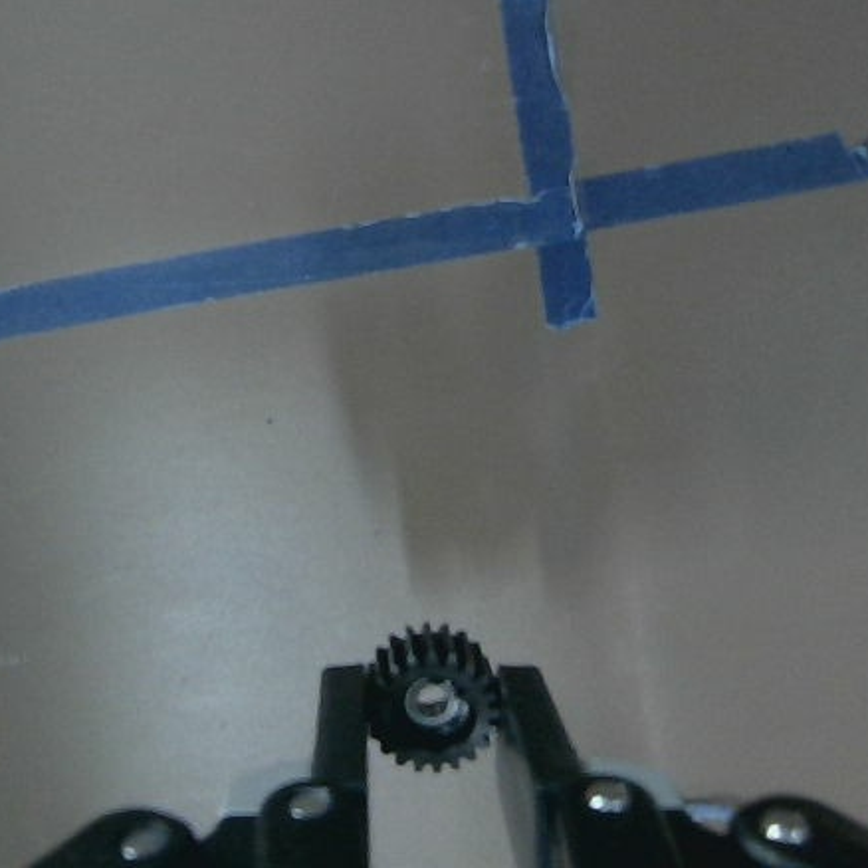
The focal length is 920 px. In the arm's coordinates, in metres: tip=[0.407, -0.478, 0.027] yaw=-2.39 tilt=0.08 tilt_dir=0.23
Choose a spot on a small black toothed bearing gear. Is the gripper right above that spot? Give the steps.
Small black toothed bearing gear: pixel (433, 704)
Spot straight below the gripper: (430, 724)
Gap right in the picture ≈ 0.001 m
Gap up in the picture ≈ 0.009 m
Picture right, in the arm's axes = (cos(yaw), sin(yaw)) = (cos(-2.39), sin(-2.39)) = (-0.731, -0.683)
Picture up, in the arm's axes = (-sin(yaw), cos(yaw)) = (0.683, -0.731)
Move = gap right × picture right + gap up × picture up = 0.001 × (-0.731, -0.683) + 0.009 × (0.683, -0.731) = (0.005, -0.007) m
Goal = tip + move = (0.407, -0.478) + (0.005, -0.007) = (0.412, -0.485) m
Length of the move = √(0.005² + (-0.007)²) = 0.009 m
Lined up (within 0.02 m)? 0.009 < 0.02, so yes
